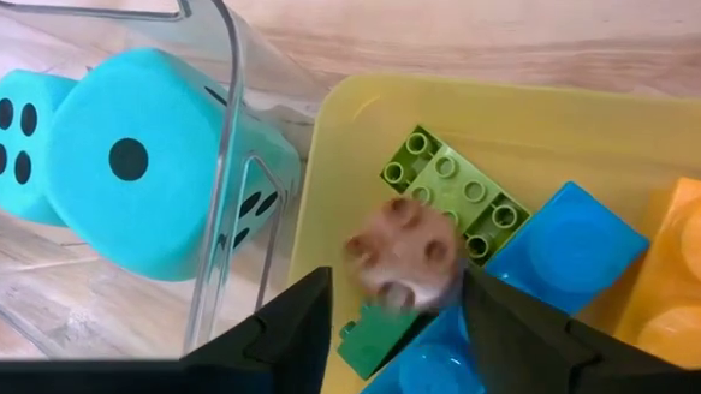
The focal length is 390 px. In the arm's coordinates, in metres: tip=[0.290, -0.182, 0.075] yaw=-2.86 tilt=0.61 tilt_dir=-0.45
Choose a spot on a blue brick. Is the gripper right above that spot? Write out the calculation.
Blue brick: pixel (574, 249)
Spot straight below the gripper: (467, 262)
Error right in the image ≈ 0.044 m
Error up in the image ≈ 0.010 m
Image right, in the arm's axes = (cos(yaw), sin(yaw)) = (cos(-2.86), sin(-2.86)) = (-0.961, -0.278)
Image up, in the arm's axes = (-sin(yaw), cos(yaw)) = (0.278, -0.961)
Move = error right · image right + error up · image up = 0.044 · (-0.961, -0.278) + 0.010 · (0.278, -0.961) = (-0.040, -0.022) m
New position = tip + move = (0.290, -0.182) + (-0.040, -0.022) = (0.250, -0.204) m
Length of the move = √((-0.040)² + (-0.022)²) = 0.046 m
Lined up (within 0.02 m)? 0.046 ≥ 0.02, so no
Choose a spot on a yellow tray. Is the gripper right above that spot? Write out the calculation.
Yellow tray: pixel (545, 137)
Spot straight below the gripper: (467, 262)
Error right in the image ≈ 0.034 m
Error up in the image ≈ 0.053 m
Image right, in the arm's axes = (cos(yaw), sin(yaw)) = (cos(-2.86), sin(-2.86)) = (-0.961, -0.278)
Image up, in the arm's axes = (-sin(yaw), cos(yaw)) = (0.278, -0.961)
Move = error right · image right + error up · image up = 0.034 · (-0.961, -0.278) + 0.053 · (0.278, -0.961) = (-0.018, -0.060) m
New position = tip + move = (0.290, -0.182) + (-0.018, -0.060) = (0.272, -0.242) m
Length of the move = √((-0.018)² + (-0.060)²) = 0.063 m
Lined up (within 0.02 m)? 0.063 ≥ 0.02, so no
